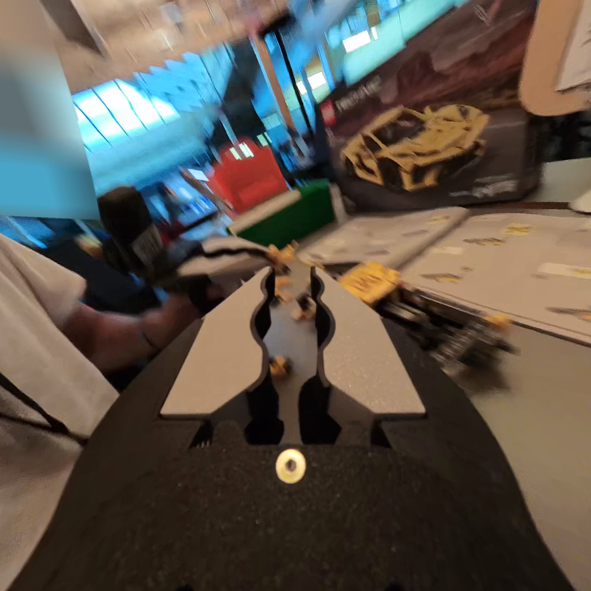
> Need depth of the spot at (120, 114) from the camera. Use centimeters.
Approximately 460.0 centimetres.
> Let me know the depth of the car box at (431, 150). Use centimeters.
Approximately 43.1 centimetres.
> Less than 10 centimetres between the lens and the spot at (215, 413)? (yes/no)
Yes.
